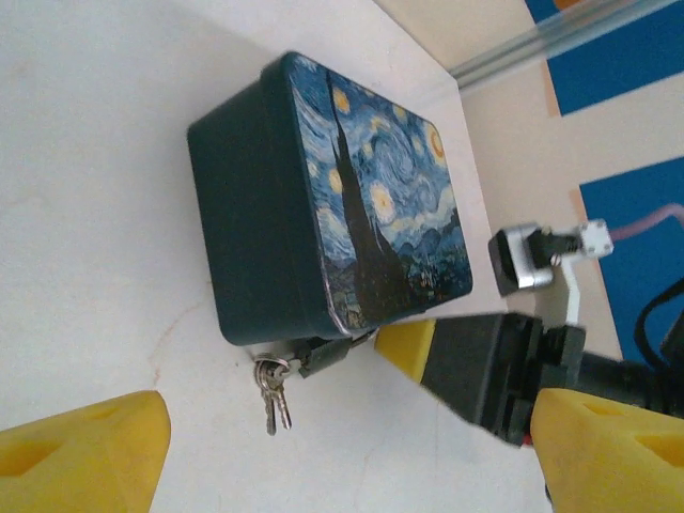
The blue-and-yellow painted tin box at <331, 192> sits 18.4 cm from the camera.
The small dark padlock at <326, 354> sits 24.6 cm from the camera.
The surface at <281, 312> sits 18.0 cm from the camera.
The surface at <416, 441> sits 33.7 cm from the camera.
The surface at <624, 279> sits 59.8 cm from the camera.
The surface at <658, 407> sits 21.7 cm from the camera.
